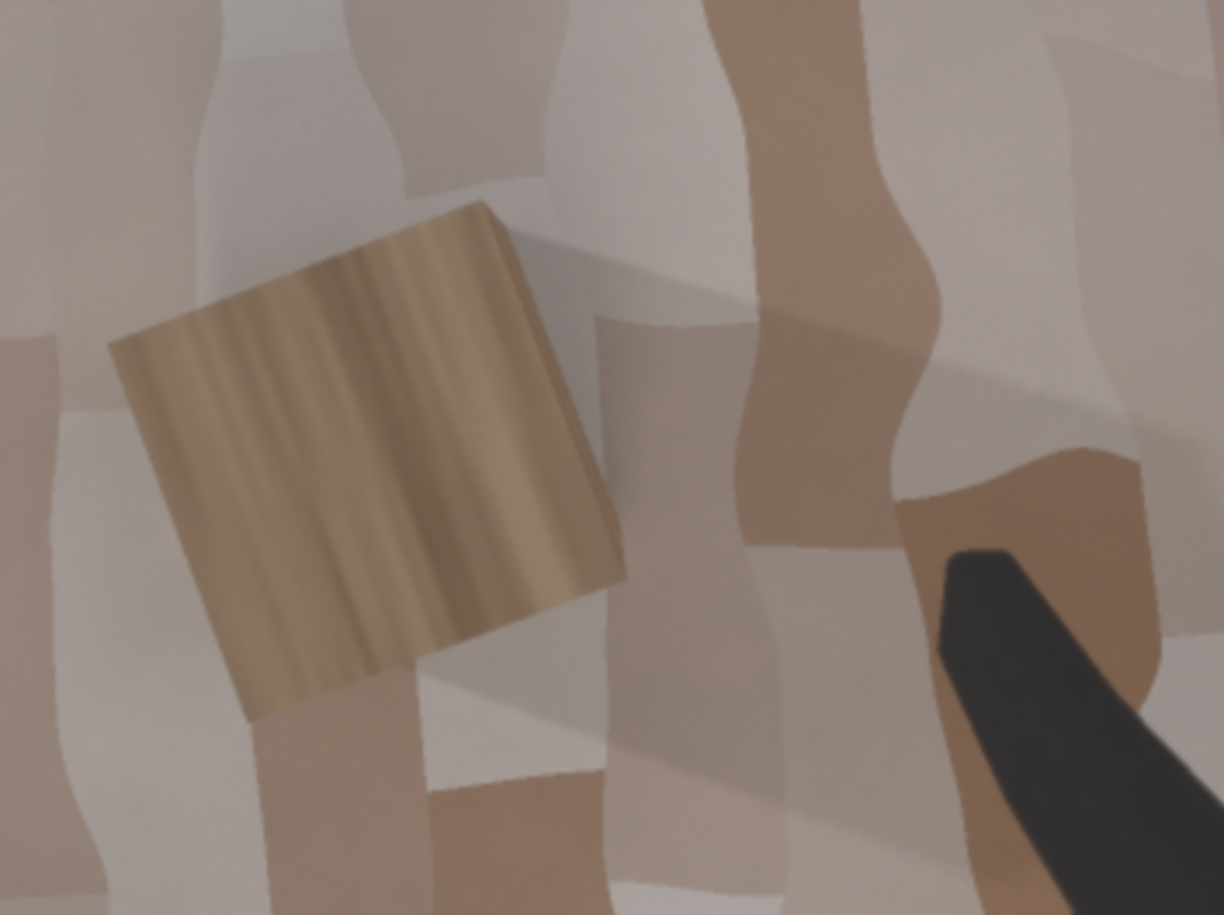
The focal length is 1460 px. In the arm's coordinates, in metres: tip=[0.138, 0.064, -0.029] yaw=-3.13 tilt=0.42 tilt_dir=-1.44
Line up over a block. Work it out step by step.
Block: at (372, 459)
Where the gripper would land: (404, 566)
Offset right in the picture ≈ -0.003 m
Offset up in the picture ≈ 0.011 m
Picture right, in the arm's axes = (cos(yaw), sin(yaw)) = (cos(-3.13), sin(-3.13)) = (-1.000, -0.012)
Picture up, in the arm's axes = (-sin(yaw), cos(yaw)) = (0.012, -1.000)
Move = offset right × picture right + offset up × picture up = -0.003 × (-1.000, -0.012) + 0.011 × (0.012, -1.000) = (0.003, -0.011) m
Target = tip + move = (0.138, 0.064) + (0.003, -0.011) = (0.141, 0.053) m
Distance to move = √(0.003² + (-0.011)²) = 0.011 m
Lined up already (within 0.02 m)? 0.011 < 0.02, so yes
